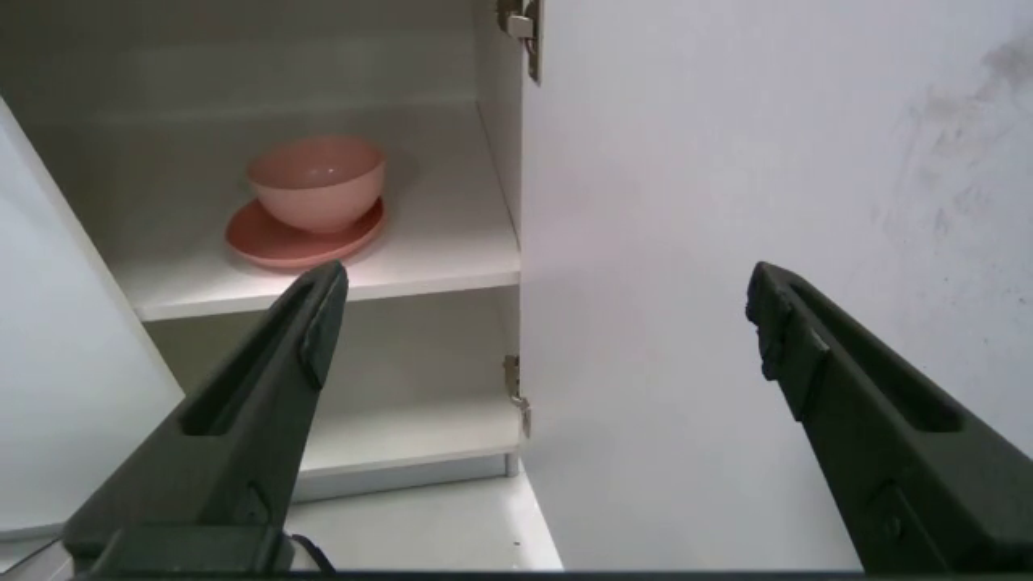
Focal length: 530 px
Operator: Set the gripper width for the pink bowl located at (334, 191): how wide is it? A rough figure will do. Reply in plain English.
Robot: Looks like 13cm.
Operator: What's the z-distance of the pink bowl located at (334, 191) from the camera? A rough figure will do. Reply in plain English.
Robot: I'd estimate 49cm.
